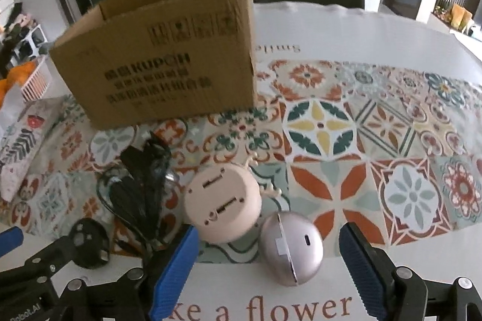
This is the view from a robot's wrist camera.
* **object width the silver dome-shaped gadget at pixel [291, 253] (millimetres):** 49
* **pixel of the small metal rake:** Small metal rake not found
